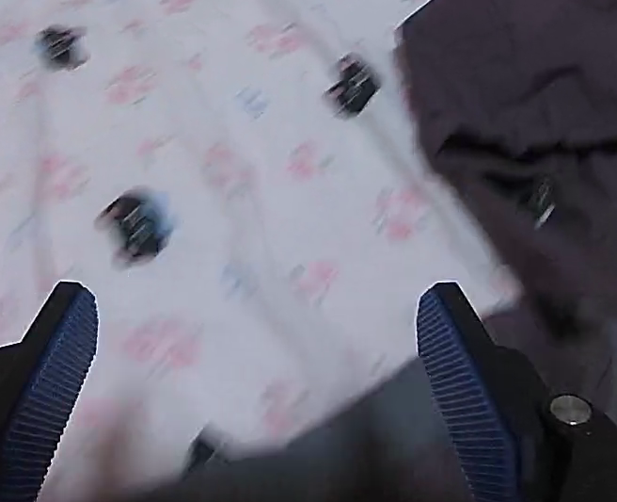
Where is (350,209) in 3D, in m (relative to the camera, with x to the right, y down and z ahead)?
(0.019, -0.018, 0.261)

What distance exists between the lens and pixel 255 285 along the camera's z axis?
0.241 meters

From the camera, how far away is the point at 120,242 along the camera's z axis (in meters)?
0.243

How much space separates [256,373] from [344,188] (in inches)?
3.76

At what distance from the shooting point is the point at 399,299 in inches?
9.59

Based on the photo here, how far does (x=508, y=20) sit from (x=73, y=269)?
0.806ft

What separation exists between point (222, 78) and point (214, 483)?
0.656 feet

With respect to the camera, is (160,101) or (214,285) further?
(160,101)

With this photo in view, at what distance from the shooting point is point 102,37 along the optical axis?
295 millimetres

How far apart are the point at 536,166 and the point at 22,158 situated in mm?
248

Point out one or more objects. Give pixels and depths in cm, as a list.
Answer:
- dark purple hooded jacket [577,93]: 27.0 cm

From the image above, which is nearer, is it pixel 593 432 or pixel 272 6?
pixel 593 432

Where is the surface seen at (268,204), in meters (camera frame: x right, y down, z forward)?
(-0.018, -0.021, 0.259)

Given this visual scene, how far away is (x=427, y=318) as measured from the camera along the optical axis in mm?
113

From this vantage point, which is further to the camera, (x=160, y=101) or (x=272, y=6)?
(x=272, y=6)

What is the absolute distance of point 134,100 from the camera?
10.90 inches

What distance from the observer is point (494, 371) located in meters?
0.090

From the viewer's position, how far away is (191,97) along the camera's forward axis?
28.1 cm
